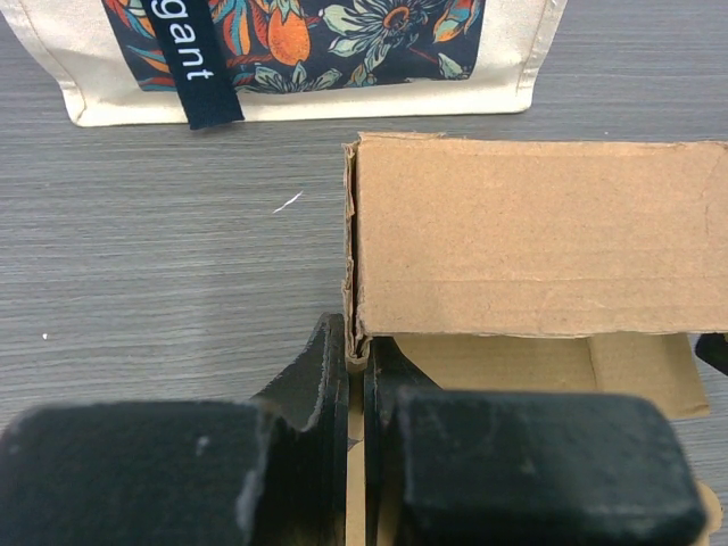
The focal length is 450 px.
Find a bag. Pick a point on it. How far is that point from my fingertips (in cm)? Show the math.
Where the fingertips would meet: pixel (354, 330), depth ≈ 14.9 cm
Bag: pixel (297, 59), depth ≈ 28.1 cm
Ahead = object depth − fingertip depth = 28.1 − 14.9 = 13.2 cm
Right of the fingertips ≈ -3.9 cm
Down from the fingertips ≈ -15.5 cm
Distance = √(ahead² + right² + down²) = √(13.2² + (-3.9)² + (-15.5)²) = 20.7 cm
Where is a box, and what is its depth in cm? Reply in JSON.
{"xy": [521, 266], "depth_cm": 9.9}
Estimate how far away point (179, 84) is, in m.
0.282
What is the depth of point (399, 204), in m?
0.107
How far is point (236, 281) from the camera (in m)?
0.269
